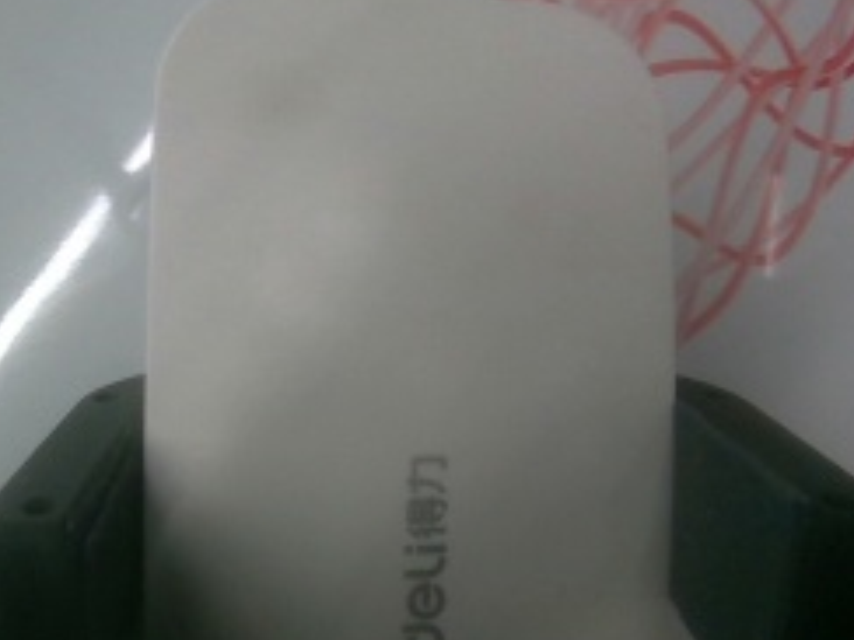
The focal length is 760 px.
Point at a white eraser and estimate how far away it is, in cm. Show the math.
Position in the image: (411, 393)
Endpoints: (148, 388), (670, 388)
Size in pixels = 670 - 148 = 522 px
True size ~ 6.0 cm
Distance from the camera = focal length * true size / size in pixels = 760 * 6.0 / 522 = 8.7 cm
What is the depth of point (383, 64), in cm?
8.6
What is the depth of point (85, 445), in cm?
8.0
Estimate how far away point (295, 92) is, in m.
0.085
